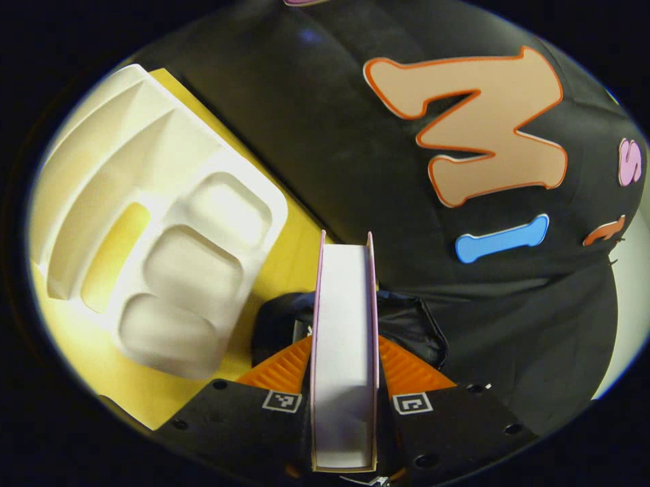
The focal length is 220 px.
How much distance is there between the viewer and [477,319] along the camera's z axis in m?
0.772

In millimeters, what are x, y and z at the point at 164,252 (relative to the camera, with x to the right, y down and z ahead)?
(-133, 7, 142)

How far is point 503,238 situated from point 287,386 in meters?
0.617

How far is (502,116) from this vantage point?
182mm

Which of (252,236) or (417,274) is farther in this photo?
(417,274)

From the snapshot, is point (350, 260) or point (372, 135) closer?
point (350, 260)

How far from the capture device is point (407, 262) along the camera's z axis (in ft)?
2.108

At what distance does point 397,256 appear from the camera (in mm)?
627

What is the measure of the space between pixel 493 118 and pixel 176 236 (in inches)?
16.73

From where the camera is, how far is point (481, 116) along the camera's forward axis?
201 millimetres

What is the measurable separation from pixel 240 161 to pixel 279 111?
213 millimetres

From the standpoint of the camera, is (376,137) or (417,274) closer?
(376,137)

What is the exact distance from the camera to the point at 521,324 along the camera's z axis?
648 mm

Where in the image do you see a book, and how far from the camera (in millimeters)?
(344, 352), 98 millimeters

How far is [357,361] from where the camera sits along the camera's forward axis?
93mm

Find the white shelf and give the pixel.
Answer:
[153, 223]

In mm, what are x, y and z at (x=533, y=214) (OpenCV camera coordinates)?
(491, -86, 333)

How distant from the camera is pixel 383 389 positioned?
0.243 feet

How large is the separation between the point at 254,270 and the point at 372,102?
0.308m
